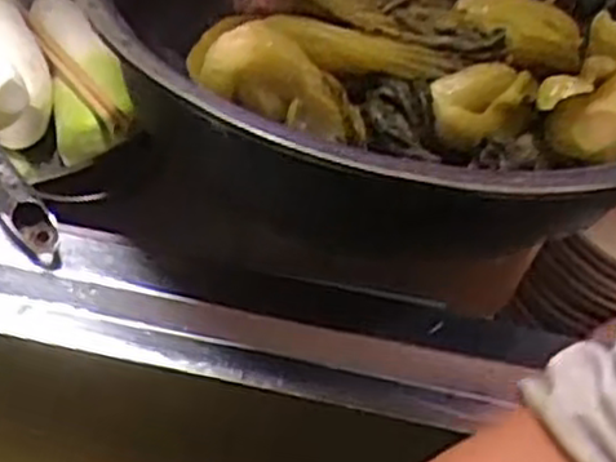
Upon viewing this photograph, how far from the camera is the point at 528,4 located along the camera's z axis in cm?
57.3

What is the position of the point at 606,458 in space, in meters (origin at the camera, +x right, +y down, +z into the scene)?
(0.101, 0.079, 0.335)

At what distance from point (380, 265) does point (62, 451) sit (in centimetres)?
24.7

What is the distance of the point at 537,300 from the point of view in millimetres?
798

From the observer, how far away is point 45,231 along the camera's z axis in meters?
0.512

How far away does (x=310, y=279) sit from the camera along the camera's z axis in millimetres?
542

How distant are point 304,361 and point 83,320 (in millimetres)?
124

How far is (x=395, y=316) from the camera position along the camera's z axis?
0.551m

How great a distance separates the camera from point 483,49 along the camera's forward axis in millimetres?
548

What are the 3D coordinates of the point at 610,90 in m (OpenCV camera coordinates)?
(0.157, -0.073, 0.531)

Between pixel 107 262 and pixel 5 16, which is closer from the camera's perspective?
pixel 107 262

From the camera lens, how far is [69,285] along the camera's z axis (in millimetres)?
506

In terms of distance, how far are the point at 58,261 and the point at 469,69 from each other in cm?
25.4

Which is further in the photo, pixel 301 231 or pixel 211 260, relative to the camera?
pixel 211 260

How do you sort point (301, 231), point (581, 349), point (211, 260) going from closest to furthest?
point (581, 349) < point (301, 231) < point (211, 260)

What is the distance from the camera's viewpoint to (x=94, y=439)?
1.899ft

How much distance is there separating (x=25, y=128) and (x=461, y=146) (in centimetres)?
34.5

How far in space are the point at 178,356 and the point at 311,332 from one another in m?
0.075

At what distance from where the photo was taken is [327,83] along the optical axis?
48.5 cm

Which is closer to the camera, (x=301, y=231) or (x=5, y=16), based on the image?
(x=301, y=231)

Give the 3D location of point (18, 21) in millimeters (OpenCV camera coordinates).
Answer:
(-242, -177, 755)

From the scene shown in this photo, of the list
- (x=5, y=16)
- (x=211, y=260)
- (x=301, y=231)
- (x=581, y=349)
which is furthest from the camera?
(x=5, y=16)

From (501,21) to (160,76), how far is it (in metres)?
0.224
